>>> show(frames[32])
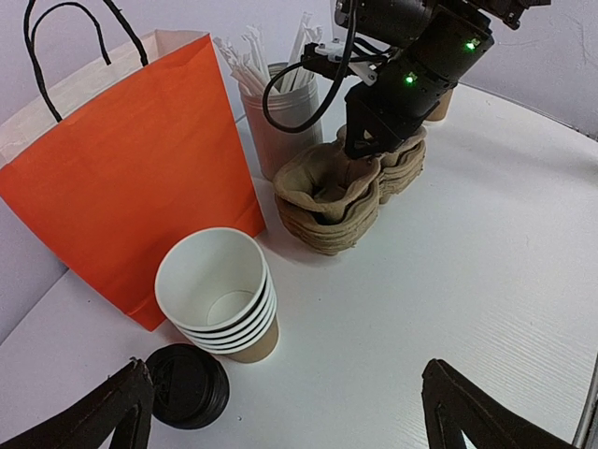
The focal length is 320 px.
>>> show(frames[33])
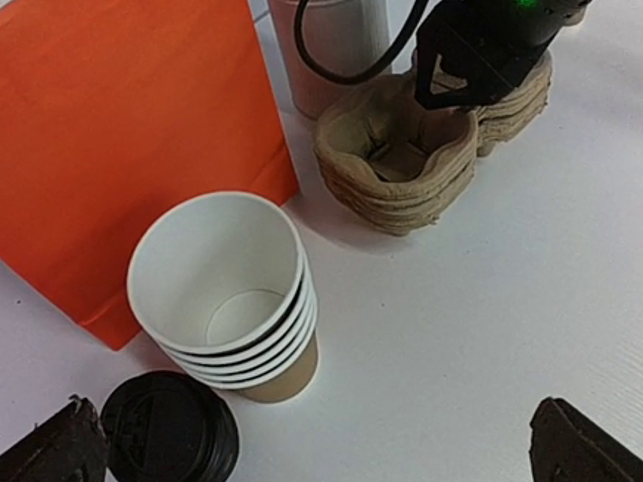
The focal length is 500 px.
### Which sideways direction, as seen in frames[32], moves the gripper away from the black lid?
right

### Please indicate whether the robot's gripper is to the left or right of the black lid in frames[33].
right

